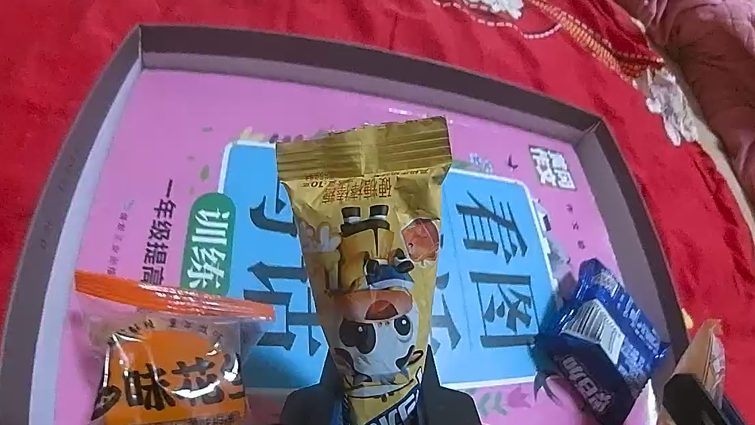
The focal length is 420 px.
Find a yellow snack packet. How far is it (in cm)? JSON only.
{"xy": [364, 192], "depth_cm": 8.7}
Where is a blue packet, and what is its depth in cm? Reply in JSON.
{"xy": [600, 341], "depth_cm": 16.4}
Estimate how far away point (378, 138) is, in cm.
9.0
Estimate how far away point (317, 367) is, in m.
0.149
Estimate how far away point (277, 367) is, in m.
0.144
